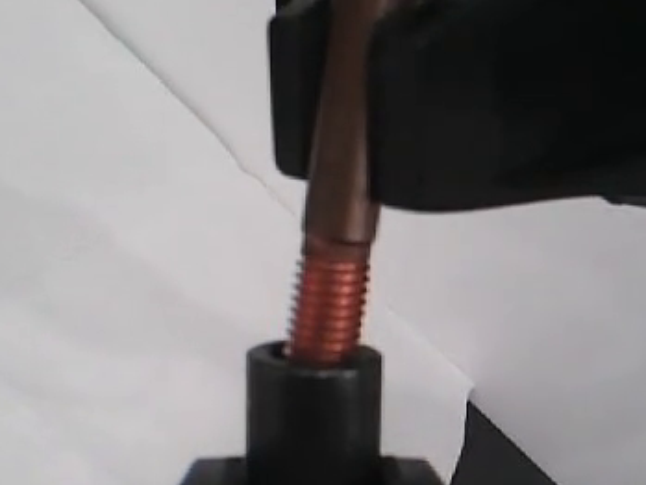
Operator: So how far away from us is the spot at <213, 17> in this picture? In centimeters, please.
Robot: ~70.3 cm
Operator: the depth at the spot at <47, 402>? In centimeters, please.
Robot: ~42.8 cm
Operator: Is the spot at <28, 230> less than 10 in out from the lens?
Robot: nope
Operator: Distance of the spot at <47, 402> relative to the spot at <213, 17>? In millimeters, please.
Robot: ~373 mm
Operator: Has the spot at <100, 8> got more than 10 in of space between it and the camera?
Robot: yep
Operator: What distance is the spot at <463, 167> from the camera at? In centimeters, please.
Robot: ~11.4 cm
